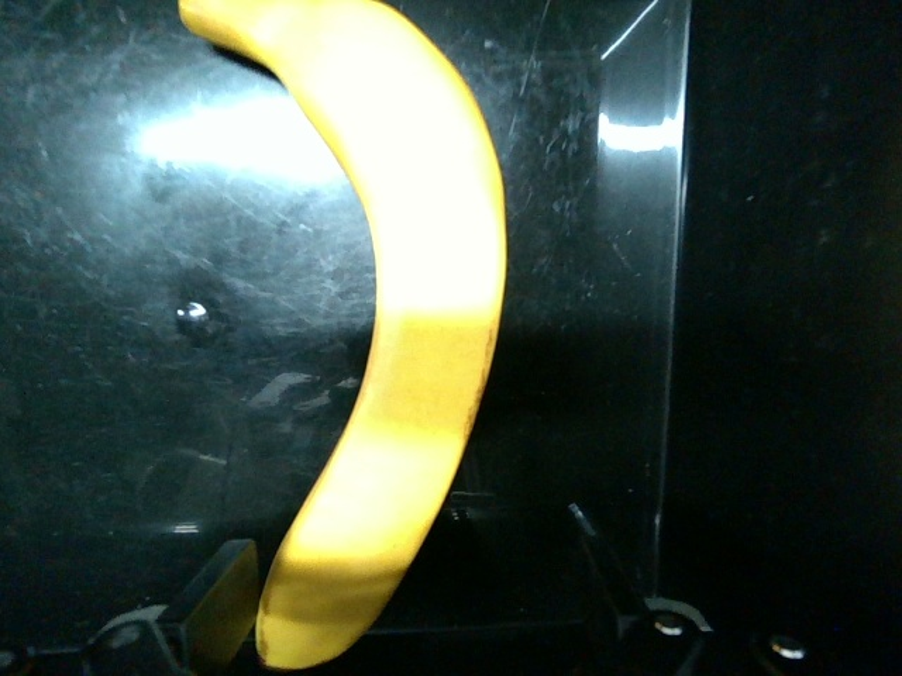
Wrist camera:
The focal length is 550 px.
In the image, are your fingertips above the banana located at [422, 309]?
No.
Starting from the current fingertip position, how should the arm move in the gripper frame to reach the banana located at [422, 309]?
Right: 0.3 centimetres, up: 7.3 centimetres, back: 3.4 centimetres.
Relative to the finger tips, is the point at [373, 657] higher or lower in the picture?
Lower.
